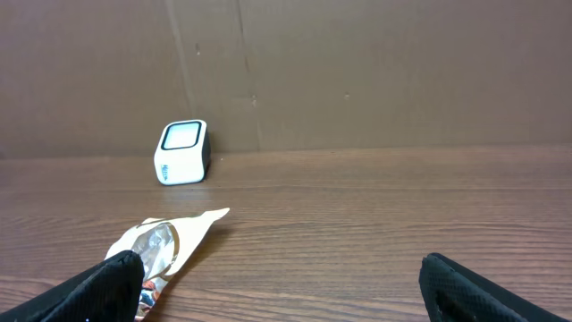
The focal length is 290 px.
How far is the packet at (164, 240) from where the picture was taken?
33.7cm
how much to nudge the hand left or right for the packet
left: 14.1cm
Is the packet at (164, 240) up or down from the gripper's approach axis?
down
